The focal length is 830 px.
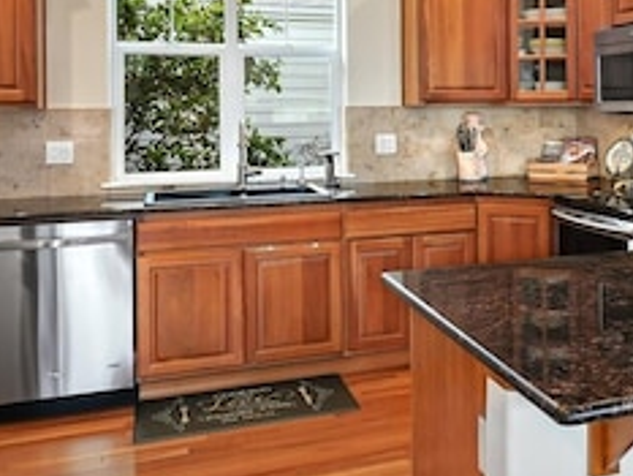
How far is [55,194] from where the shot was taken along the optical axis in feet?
15.4

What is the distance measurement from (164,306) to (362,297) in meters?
0.92

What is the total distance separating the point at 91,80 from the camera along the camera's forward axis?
4680mm

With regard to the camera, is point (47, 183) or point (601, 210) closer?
point (601, 210)

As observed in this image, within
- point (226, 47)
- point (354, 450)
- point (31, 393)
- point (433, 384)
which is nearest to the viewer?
point (433, 384)

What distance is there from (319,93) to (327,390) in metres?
1.80

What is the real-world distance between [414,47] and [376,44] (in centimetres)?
28

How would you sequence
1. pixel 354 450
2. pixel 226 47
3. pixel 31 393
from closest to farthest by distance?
pixel 354 450 → pixel 31 393 → pixel 226 47

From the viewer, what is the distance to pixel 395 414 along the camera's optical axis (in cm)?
379

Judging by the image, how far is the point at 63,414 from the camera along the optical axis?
4144 mm

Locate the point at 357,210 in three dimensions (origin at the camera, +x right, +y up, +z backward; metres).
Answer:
(0.22, 0.14, -4.25)

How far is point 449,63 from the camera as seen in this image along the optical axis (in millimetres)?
4668

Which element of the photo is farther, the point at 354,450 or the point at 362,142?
the point at 362,142

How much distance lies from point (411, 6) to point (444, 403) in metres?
3.25

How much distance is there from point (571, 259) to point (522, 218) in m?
2.07

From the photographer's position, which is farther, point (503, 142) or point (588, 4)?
point (503, 142)

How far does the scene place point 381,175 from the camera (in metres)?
5.01

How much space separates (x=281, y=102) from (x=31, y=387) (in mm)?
1963

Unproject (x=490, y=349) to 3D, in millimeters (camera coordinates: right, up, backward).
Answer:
(310, -195, -1471)

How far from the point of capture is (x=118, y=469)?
3507mm

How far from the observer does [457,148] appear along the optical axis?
4.99 metres

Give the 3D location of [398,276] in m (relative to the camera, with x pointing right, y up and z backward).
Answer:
(0.21, -0.09, -2.13)

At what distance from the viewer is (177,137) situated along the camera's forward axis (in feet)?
16.2
